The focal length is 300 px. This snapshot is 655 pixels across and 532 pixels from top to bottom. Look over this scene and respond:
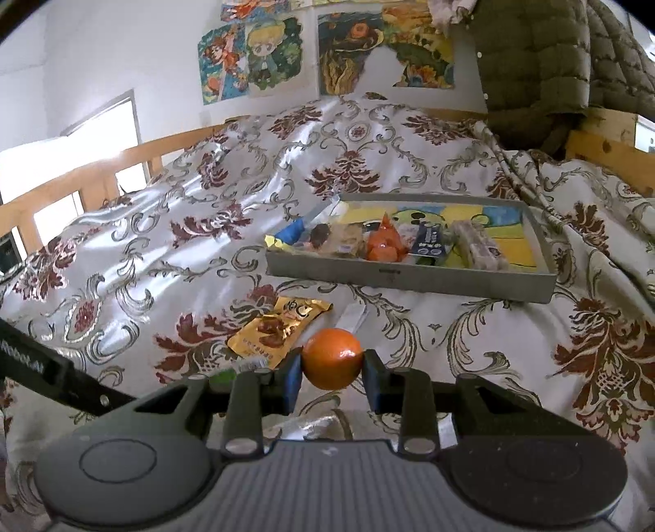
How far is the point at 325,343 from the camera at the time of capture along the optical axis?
136 mm

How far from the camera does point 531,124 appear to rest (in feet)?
1.842

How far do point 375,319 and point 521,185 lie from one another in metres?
0.439

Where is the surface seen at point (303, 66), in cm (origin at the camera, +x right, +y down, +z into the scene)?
(-11.2, -86.6, 97.4)

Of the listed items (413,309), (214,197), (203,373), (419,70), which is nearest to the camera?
(203,373)

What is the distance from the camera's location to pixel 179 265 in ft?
1.244

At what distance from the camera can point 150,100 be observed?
1.143m

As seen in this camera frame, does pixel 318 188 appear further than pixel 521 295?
Yes

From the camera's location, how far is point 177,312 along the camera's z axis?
312mm

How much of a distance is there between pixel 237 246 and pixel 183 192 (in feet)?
0.724

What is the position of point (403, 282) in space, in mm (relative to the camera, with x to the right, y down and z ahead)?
(77, -2, 317)

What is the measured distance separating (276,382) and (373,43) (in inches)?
48.70

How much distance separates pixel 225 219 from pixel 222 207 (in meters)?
0.061

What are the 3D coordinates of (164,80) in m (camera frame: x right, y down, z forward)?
(-0.819, -1.002, 1.074)

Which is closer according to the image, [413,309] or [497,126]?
[413,309]

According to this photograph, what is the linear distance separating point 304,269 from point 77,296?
0.317 metres

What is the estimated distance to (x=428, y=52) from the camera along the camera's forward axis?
2.787 ft

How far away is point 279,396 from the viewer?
89 millimetres

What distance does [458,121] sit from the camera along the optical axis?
2.931ft

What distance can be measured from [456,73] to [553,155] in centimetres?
58.5

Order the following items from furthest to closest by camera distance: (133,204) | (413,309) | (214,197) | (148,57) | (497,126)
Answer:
(148,57), (497,126), (214,197), (133,204), (413,309)

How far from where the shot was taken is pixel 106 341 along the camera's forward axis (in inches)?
9.57

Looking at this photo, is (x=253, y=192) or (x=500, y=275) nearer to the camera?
(x=500, y=275)
